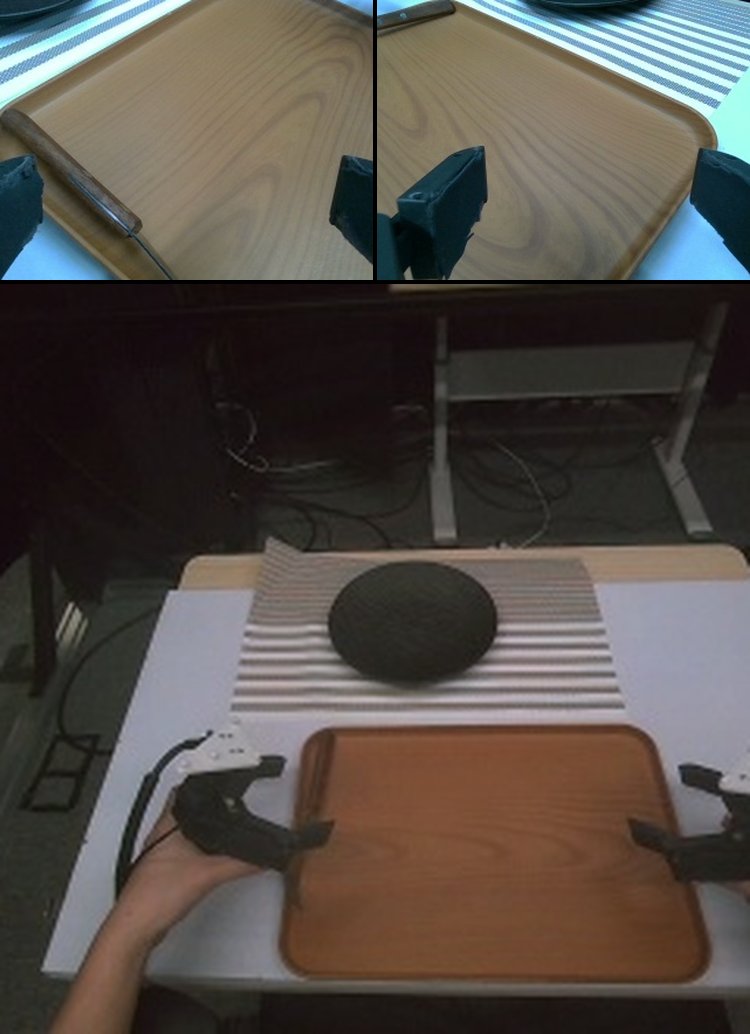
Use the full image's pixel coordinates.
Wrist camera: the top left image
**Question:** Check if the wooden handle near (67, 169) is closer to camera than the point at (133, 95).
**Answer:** Yes

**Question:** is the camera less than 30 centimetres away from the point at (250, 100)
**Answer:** Yes

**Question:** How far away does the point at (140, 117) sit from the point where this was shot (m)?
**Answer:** 0.192 metres

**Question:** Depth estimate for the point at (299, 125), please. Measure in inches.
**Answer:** 8.7 inches

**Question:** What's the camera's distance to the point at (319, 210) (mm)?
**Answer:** 178 millimetres

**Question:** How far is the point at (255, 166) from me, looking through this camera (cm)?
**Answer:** 18.8 centimetres

